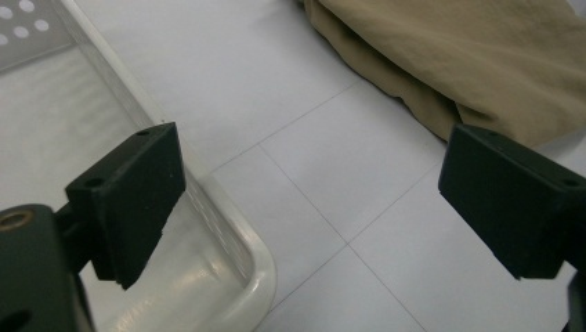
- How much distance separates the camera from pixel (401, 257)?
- I'd say 0.18 meters.
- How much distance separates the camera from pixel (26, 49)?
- I'd say 0.24 meters.
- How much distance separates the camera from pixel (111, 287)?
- I'd say 0.16 meters.
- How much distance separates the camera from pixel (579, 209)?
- I'd say 0.06 meters.
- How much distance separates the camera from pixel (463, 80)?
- I'd say 0.19 meters.
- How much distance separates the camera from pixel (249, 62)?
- I'd say 0.26 meters.
